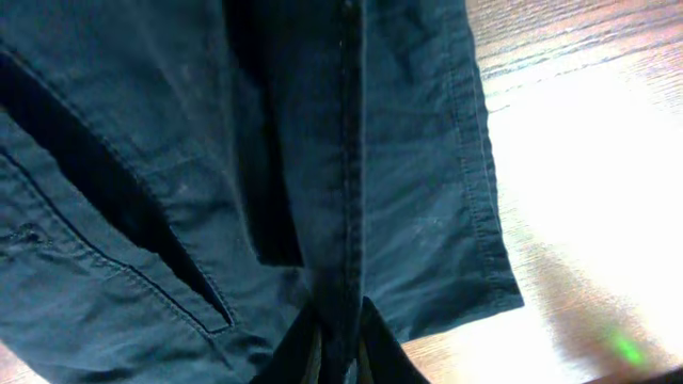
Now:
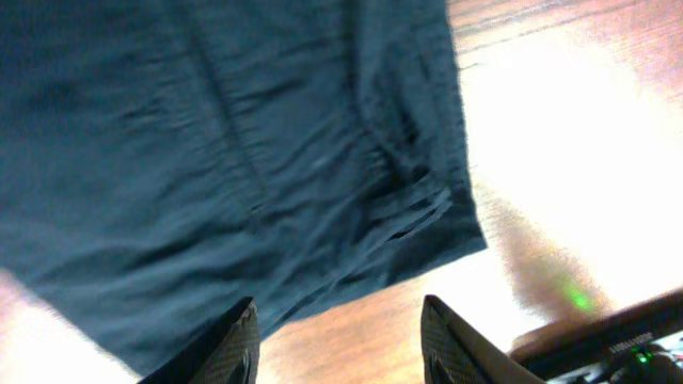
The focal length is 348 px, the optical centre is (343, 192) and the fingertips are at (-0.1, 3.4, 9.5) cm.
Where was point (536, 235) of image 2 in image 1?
[578, 283]
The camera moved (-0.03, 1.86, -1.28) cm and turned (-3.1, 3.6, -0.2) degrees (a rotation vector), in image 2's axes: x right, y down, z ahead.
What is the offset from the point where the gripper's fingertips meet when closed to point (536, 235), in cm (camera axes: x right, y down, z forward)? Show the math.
Same point in image 1: (578, 283)
Lens distortion: small
With the camera's turn undone = (578, 283) rotated by (3.1, -3.6, 0.2) degrees = (545, 261)
Shift in y = 261 - 235 = 26 px
Pixels from centre = 261 - 192 = 69 px
Depth = (focal length * move down - pixels from centre * move ahead) / shift = (348 * 1.86 - 69 * (-1.28)) / 26 = (647.28 - (-88.32)) / 26 = 735.6 / 26 = 28.3 cm
Right of the camera: about 15.9 cm
Down from the camera: about 3.5 cm
From the fingertips = (right, down, depth) - fingertips = (15.9, 3.5, 28.3) - (-0.1, 3.4, 9.5) = (16.0, 0.1, 18.8) cm
Is that point where the fingertips would close? no
